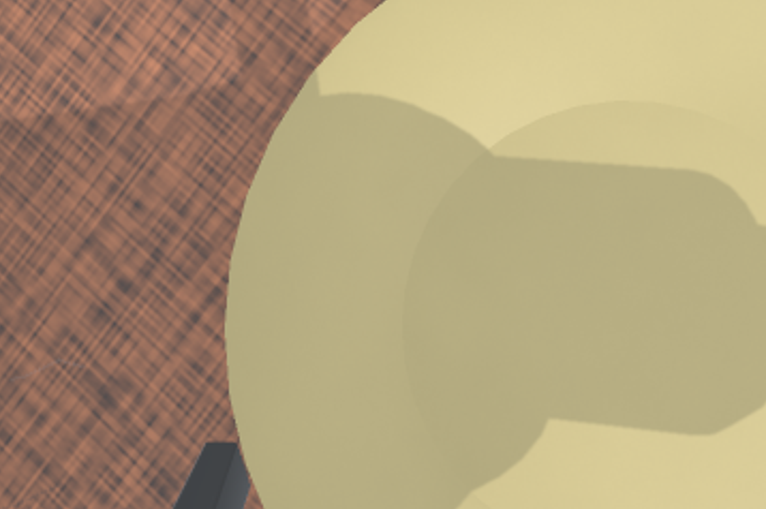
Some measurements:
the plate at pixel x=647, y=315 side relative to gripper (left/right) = Right
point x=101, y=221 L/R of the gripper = Left
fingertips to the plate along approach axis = 2.0 in
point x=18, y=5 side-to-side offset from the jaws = 5.3 in left
